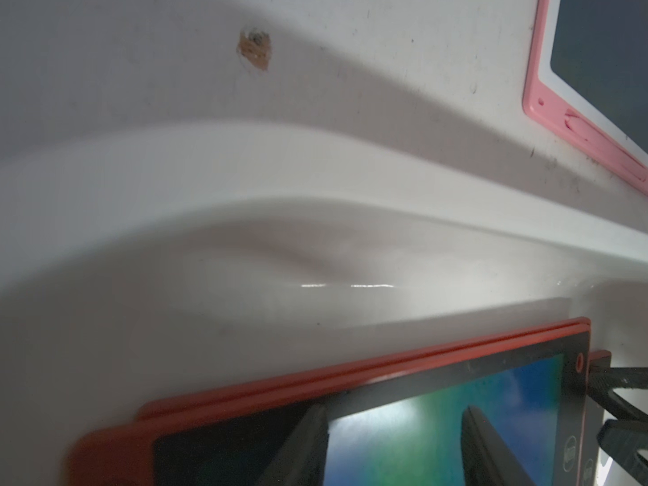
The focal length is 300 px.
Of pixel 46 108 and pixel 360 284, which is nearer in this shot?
pixel 46 108

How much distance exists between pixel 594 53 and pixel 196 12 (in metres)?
0.22

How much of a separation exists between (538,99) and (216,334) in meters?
0.18

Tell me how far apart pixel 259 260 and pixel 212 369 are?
0.115ft

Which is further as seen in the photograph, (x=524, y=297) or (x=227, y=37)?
(x=524, y=297)

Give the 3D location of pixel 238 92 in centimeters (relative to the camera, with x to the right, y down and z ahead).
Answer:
(-2.5, -4.4, 10.1)

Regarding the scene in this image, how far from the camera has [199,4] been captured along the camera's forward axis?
9.7 centimetres

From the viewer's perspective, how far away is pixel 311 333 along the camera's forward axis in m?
0.12

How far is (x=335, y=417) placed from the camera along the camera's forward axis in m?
0.10

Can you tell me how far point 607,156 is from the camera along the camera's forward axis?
17.5cm

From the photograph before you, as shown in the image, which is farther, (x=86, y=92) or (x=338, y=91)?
(x=338, y=91)

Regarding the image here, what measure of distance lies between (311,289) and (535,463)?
15.9 centimetres

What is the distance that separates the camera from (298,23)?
0.352 feet

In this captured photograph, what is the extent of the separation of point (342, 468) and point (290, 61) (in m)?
0.13

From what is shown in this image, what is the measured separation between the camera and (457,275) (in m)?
0.14

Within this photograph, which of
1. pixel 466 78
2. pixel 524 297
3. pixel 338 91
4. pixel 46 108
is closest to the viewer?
pixel 46 108

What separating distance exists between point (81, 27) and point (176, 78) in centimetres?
2.0

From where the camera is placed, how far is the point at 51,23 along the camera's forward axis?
86 mm

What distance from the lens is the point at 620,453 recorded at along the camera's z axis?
0.398ft

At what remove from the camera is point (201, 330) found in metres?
0.10

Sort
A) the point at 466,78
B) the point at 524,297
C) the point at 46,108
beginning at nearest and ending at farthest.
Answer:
the point at 46,108, the point at 466,78, the point at 524,297

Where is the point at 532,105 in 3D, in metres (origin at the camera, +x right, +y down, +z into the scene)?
(0.111, -0.069, 0.145)

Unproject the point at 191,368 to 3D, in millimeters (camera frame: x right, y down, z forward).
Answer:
(-40, 37, 99)
